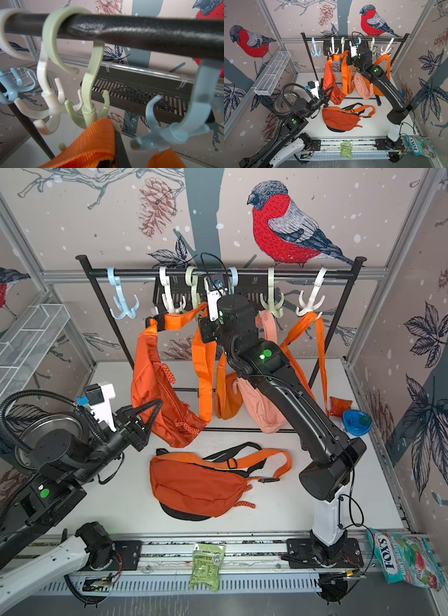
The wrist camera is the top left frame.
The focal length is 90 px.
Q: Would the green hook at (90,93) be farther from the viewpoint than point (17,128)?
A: No.
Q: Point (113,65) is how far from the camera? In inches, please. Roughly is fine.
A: 15 in.
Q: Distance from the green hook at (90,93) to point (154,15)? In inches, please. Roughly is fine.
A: 14 in.
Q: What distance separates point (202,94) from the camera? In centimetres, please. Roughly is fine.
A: 6 cm.
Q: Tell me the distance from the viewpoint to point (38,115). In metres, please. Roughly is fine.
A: 0.14 m.
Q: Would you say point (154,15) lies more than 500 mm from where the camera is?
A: No.
